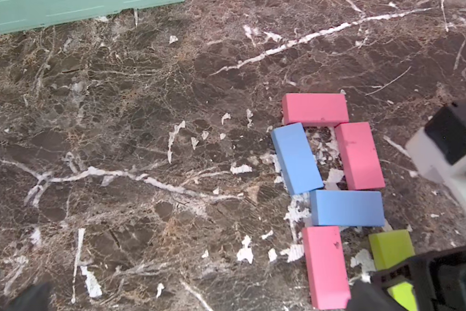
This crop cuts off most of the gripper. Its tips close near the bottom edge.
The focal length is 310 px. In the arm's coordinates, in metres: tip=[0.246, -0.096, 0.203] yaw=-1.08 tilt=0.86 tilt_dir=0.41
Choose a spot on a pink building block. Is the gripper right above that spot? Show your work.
Pink building block: pixel (328, 281)
Spot straight below the gripper: (179, 272)
Gap right in the image ~ 0.124 m
Gap up in the image ~ -0.006 m
Image right, in the arm's axes = (cos(yaw), sin(yaw)) = (cos(-1.08), sin(-1.08)) = (0.471, -0.882)
Image up, in the arm's axes = (-sin(yaw), cos(yaw)) = (0.882, 0.471)
Move = gap right * image right + gap up * image up = 0.124 * (0.471, -0.882) + (-0.006) * (0.882, 0.471) = (0.053, -0.112) m
Goal = tip + move = (0.246, -0.096) + (0.053, -0.112) = (0.299, -0.208) m
Length of the move = sqrt(0.053**2 + (-0.112)**2) = 0.124 m
Lined up (within 0.02 m)? 0.124 >= 0.02, so no
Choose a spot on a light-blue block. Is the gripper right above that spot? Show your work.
Light-blue block: pixel (300, 171)
Spot straight below the gripper: (179, 272)
Gap right in the image ~ 0.109 m
Gap up in the image ~ 0.079 m
Image right, in the arm's axes = (cos(yaw), sin(yaw)) = (cos(-1.08), sin(-1.08)) = (0.471, -0.882)
Image up, in the arm's axes = (-sin(yaw), cos(yaw)) = (0.882, 0.471)
Move = gap right * image right + gap up * image up = 0.109 * (0.471, -0.882) + 0.079 * (0.882, 0.471) = (0.121, -0.059) m
Goal = tip + move = (0.246, -0.096) + (0.121, -0.059) = (0.367, -0.155) m
Length of the move = sqrt(0.121**2 + (-0.059)**2) = 0.135 m
Lined up (within 0.02 m)? 0.135 >= 0.02, so no
